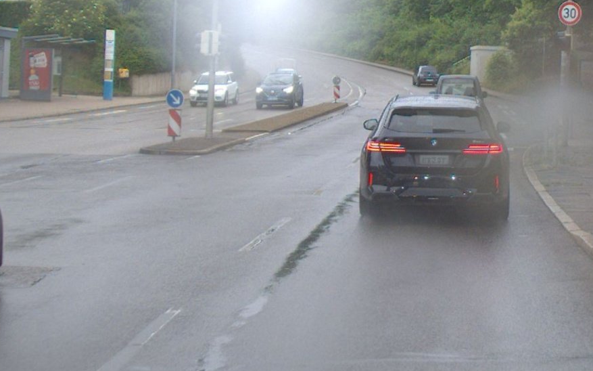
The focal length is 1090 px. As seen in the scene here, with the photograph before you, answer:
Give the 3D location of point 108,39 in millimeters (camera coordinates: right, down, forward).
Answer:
(-10472, -7831, 62736)

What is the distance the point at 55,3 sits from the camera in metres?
62.3

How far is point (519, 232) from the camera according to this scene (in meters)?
12.2

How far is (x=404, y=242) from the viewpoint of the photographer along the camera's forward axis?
12.6 metres

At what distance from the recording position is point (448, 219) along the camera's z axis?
1254cm

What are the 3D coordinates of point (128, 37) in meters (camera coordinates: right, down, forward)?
(-9.35, -7.93, 62.57)

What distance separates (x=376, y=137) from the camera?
493 inches

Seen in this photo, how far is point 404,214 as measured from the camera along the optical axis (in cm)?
1252

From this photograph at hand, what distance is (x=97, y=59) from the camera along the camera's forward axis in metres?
61.7

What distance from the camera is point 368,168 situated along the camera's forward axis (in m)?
12.5

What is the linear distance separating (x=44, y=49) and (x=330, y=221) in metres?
42.0

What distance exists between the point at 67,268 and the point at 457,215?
15.5ft

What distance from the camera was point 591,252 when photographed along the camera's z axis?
403 inches

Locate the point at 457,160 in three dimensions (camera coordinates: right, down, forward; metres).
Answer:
(1.83, -0.27, 12.39)

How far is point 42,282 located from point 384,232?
454 centimetres
